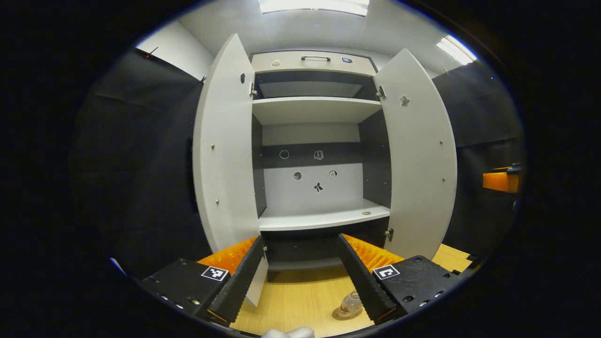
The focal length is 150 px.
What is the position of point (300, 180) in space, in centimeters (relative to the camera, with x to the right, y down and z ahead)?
(0.5, 5.1, 66.8)

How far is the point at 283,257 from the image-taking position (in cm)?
48.3

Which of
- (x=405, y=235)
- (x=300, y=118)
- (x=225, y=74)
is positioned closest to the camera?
(x=225, y=74)

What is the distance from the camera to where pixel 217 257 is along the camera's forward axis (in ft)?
0.29

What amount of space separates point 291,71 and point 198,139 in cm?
45.8

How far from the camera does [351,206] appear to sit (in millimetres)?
569

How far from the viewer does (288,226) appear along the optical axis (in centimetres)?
41.2

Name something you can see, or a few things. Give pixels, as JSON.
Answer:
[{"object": "coaster", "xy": [342, 315]}, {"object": "table", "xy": [300, 300]}]

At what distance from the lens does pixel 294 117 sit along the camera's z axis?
0.58 metres

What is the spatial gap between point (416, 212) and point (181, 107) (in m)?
1.29

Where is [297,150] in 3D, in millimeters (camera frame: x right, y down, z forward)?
(-10, -102, 667)

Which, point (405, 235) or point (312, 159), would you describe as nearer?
point (405, 235)

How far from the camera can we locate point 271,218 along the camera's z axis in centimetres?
48.5

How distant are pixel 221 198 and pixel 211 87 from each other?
200 millimetres

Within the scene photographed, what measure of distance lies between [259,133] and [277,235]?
1.764ft

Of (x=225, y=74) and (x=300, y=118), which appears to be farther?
(x=300, y=118)

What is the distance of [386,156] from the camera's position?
46.7cm

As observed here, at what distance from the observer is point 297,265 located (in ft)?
1.42
